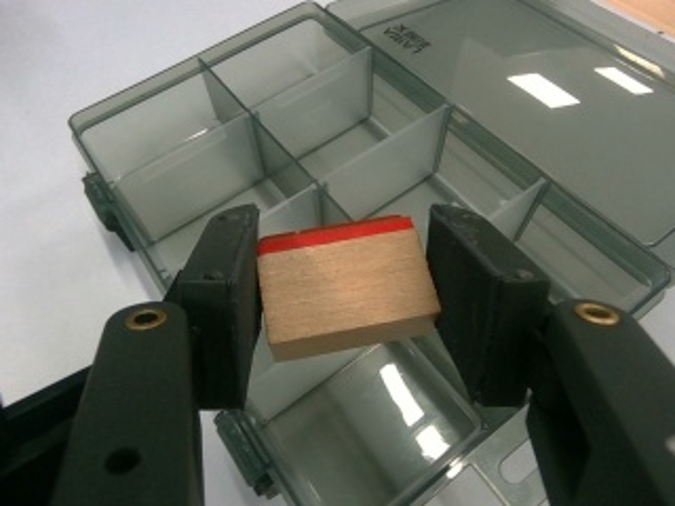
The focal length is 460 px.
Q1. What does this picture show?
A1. A dark two-fingered gripper holds a small wooden block with a red top above an open, smoky clear plastic box divided into compartments.

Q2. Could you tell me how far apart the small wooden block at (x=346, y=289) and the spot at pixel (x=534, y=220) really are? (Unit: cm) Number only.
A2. 14.2

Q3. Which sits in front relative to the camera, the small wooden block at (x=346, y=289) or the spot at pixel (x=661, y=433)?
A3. spot at pixel (x=661, y=433)

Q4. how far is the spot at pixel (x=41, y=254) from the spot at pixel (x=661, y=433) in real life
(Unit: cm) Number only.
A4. 23.1

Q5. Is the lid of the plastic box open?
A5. Yes, it is open.

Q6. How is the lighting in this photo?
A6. The scene is lit from overhead, with bright reflections on the shiny plastic.

